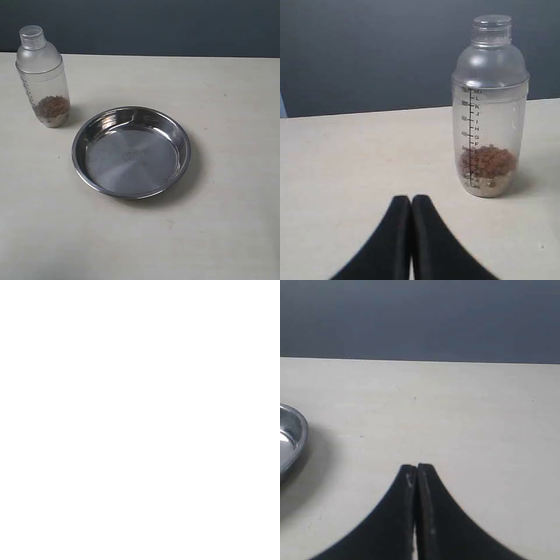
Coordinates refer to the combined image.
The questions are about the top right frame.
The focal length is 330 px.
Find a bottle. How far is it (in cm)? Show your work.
Location: (488, 107)
Opposite edges: (490, 15), (490, 197)
Size in pixels = 197 - 15 = 182 px
Physical size ≈ 22.3 cm
Depth = focal length × physical size / size in pixels = 330 × 22.3 / 182 = 40.4 cm
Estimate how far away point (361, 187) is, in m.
0.48
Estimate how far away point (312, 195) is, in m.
0.47
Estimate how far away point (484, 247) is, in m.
0.36
